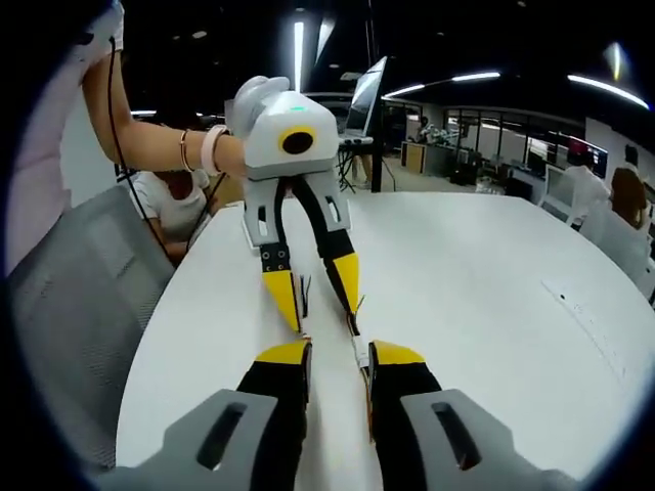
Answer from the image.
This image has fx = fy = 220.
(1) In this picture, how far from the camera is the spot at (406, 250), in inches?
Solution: It's 12.8 inches away.
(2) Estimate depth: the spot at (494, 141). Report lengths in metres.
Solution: Estimated at 3.411 metres.
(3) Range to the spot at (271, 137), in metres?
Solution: 0.131 metres, roughly.
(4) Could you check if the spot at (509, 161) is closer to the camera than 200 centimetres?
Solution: No
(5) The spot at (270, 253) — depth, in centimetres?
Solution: Somewhere near 15.8 centimetres.
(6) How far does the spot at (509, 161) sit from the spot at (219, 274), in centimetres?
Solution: approx 524.4 centimetres
